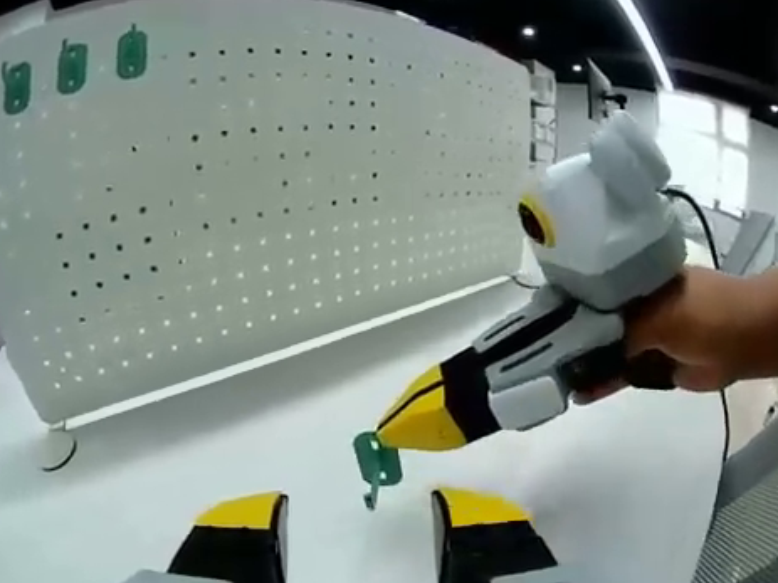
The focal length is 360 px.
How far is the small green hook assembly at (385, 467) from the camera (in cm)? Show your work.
Physical size ≈ 2.3 cm
Endpoints: (361, 472), (401, 464)
Apparent size = √((401 - 361)² + (472 - 464)²) = 41 px
Depth = focal length × physical size / apparent size = 360 × 2.3 / 41 = 20.2 cm
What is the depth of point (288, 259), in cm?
33.5
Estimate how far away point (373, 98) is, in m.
0.310
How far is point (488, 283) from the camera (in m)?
0.539
